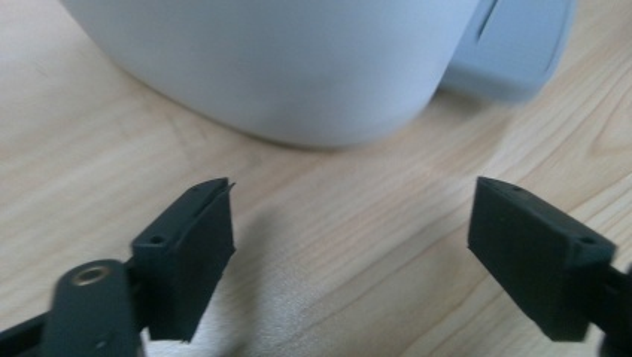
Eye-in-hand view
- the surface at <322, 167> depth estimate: 14 cm
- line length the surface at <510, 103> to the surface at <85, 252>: 17 cm
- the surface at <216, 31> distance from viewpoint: 10 cm
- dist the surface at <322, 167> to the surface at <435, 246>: 5 cm
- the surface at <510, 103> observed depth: 13 cm
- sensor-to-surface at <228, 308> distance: 11 cm
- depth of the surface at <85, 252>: 12 cm
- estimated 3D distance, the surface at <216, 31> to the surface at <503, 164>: 12 cm
